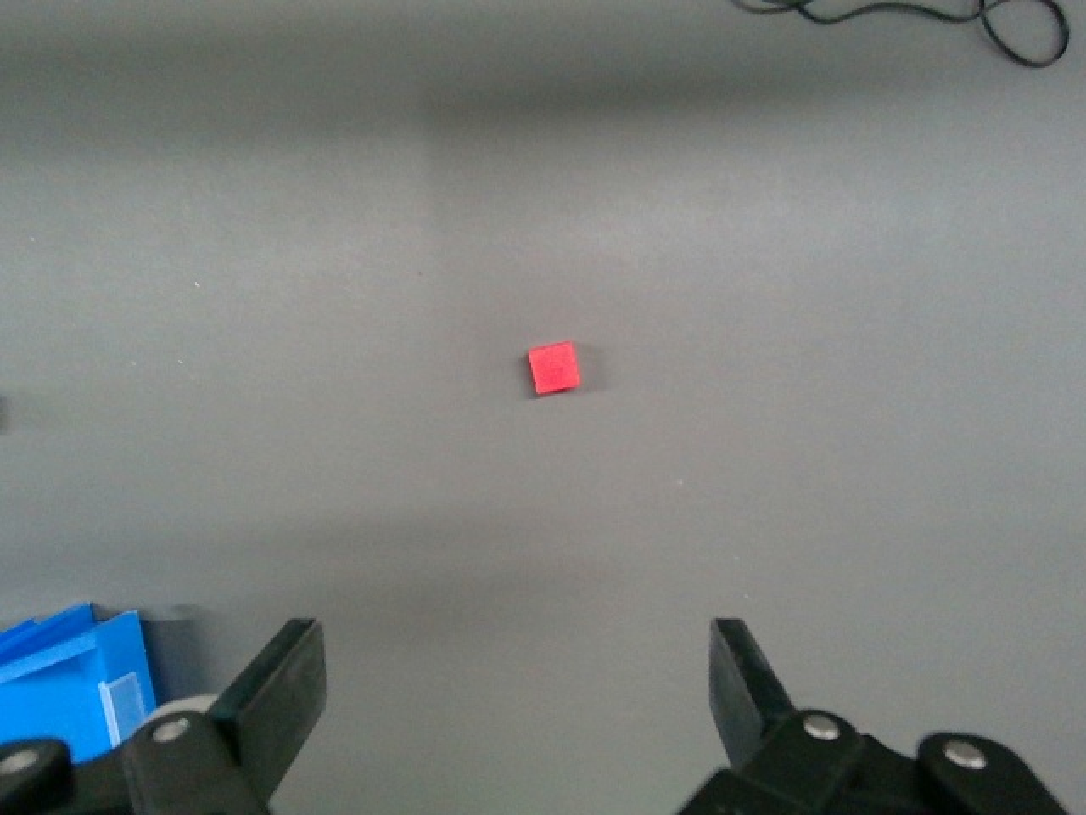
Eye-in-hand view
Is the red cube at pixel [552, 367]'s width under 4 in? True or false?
true
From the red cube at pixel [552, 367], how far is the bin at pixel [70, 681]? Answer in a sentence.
The actual distance between the red cube at pixel [552, 367] and the bin at pixel [70, 681] is close to 0.514 m.
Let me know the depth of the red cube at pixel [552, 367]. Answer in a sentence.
Along the camera's viewing axis, the red cube at pixel [552, 367] is 0.556 m out.
